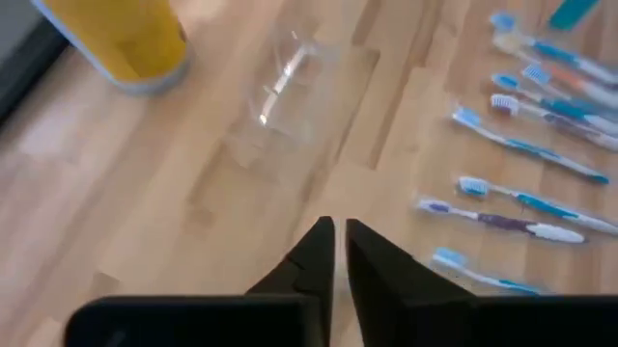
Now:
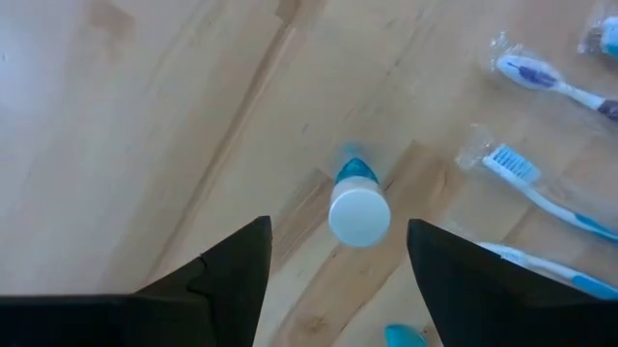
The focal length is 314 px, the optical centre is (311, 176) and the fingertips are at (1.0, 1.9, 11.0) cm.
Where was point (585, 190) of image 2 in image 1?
[495, 264]
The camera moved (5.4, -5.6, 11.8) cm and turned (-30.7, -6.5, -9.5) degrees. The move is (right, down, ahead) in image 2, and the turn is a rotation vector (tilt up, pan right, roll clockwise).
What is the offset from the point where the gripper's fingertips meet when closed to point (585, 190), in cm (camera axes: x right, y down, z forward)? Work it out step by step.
In image 1: (495, 264)
Lens distortion: small
Without the rotation = (495, 264) rotated by (30.7, 6.5, 9.5) degrees = (536, 127)
Parallax in y = 127 - 190 = -63 px
Pixels from centre = 127 - 176 = -49 px
Depth = (focal length * move down - pixels from centre * move ahead) / parallax = (314 * (-5.6) - (-49) * 11.8) / (-63) = (-1758.4 - (-578.2)) / (-63) = -1180.2 / (-63) = 18.7 cm
Right of the camera ≈ 16.6 cm
Down from the camera ≈ 0.8 cm
From the fingertips = (right, down, depth) - fingertips = (16.6, 0.8, 18.7) - (1.0, 1.9, 11.0) = (15.6, -1.1, 7.7) cm
Between the fingers? no
